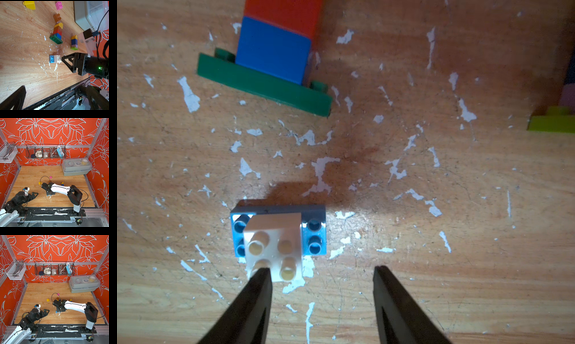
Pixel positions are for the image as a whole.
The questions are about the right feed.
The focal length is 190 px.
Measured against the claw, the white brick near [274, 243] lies left.
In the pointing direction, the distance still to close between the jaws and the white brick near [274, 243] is 15 millimeters.
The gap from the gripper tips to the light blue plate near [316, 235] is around 34 millimeters.
